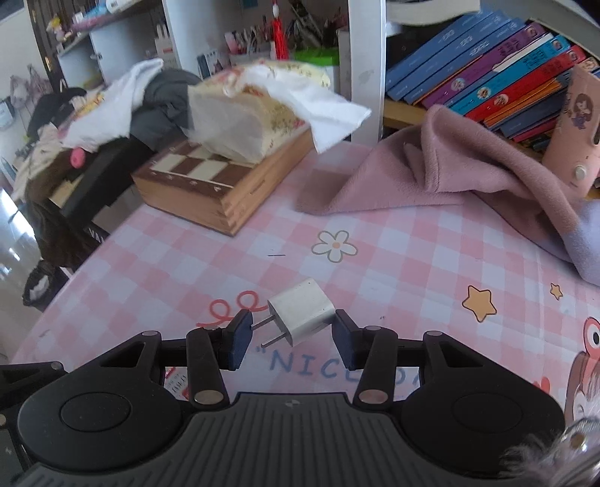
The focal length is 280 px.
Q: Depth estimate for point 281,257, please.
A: Looks like 0.248 m.
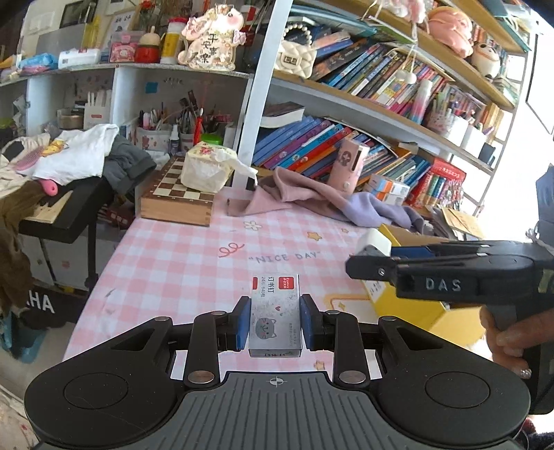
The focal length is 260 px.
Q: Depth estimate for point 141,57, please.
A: Looks like 0.500 m.
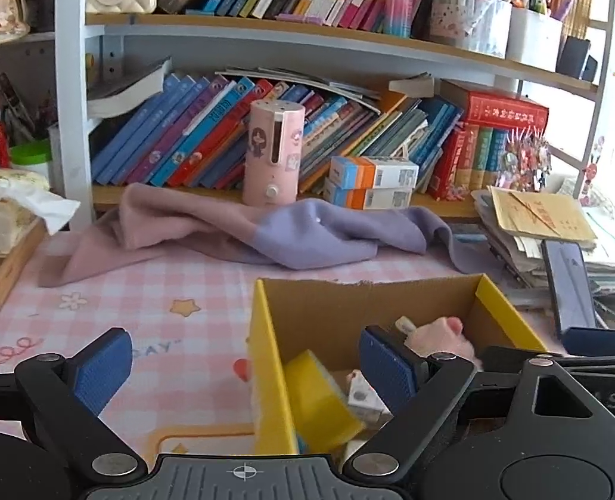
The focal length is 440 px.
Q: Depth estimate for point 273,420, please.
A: Looks like 0.290 m.
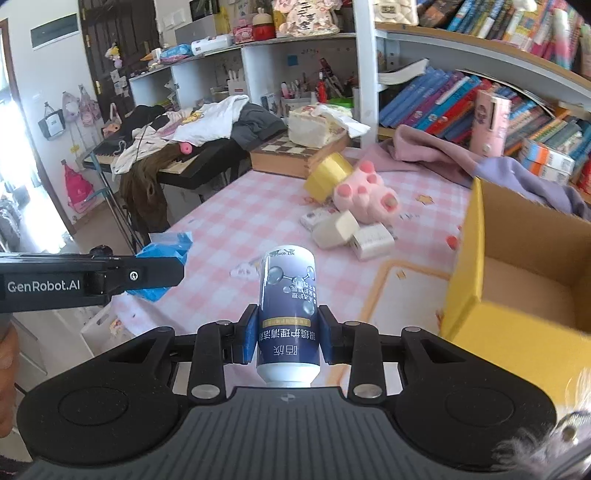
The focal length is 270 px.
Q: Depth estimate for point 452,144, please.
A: Looks like 0.471 m.
